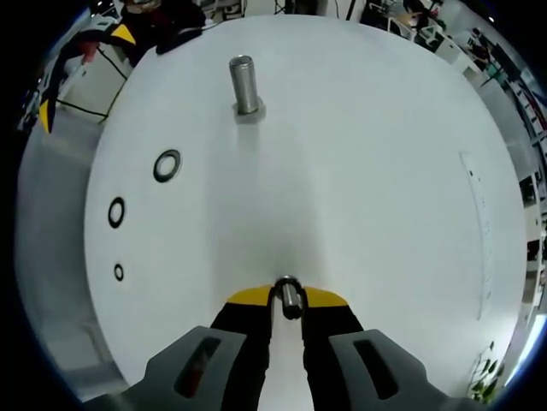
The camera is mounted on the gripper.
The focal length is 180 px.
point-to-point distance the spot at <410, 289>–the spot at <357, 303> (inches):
2.4
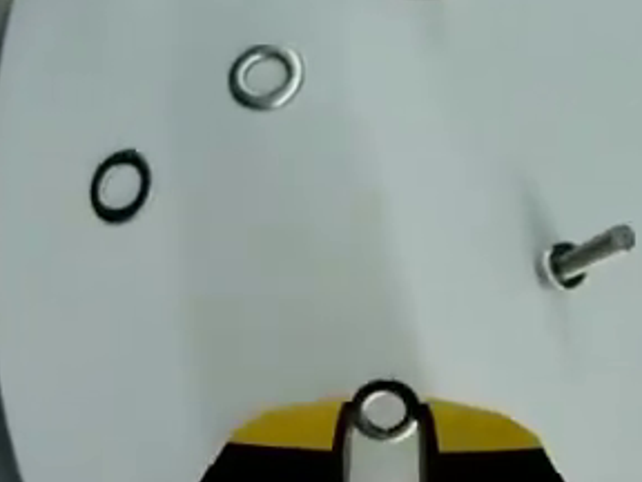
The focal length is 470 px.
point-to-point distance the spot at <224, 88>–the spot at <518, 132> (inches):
5.4
